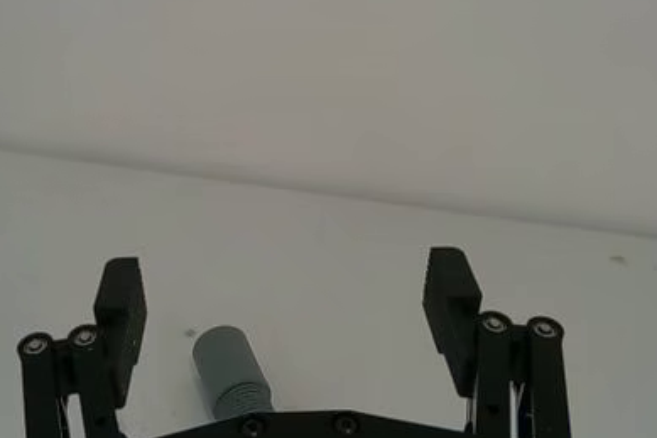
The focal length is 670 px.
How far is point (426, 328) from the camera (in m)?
0.330
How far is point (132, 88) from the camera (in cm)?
42.9
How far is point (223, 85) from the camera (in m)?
0.411
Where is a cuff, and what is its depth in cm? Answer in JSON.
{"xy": [227, 371], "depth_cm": 26.4}
